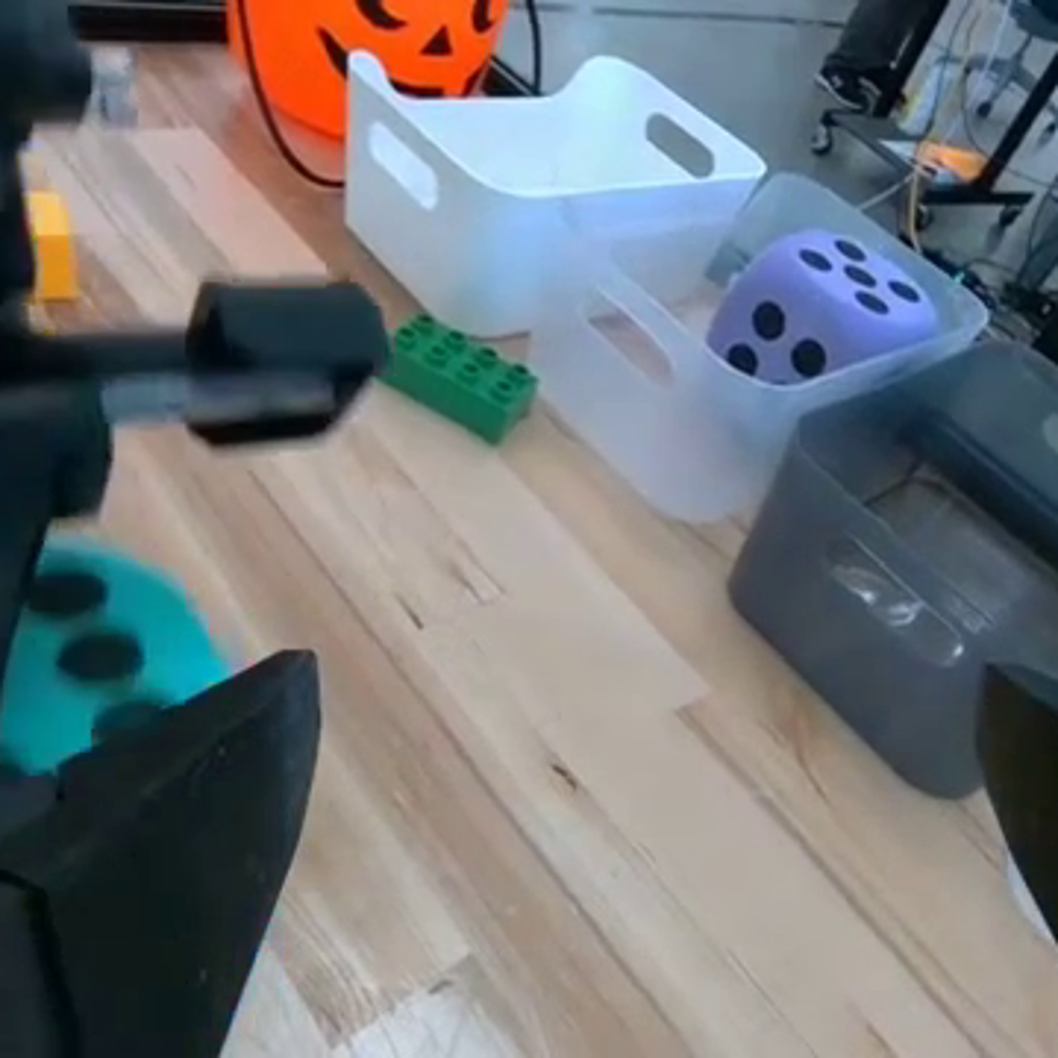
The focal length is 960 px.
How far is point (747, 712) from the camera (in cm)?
34.9
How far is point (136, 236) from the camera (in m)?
0.439
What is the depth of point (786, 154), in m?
3.253
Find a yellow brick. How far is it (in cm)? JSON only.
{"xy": [63, 260], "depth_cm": 38.2}
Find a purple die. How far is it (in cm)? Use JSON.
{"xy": [827, 307], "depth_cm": 41.6}
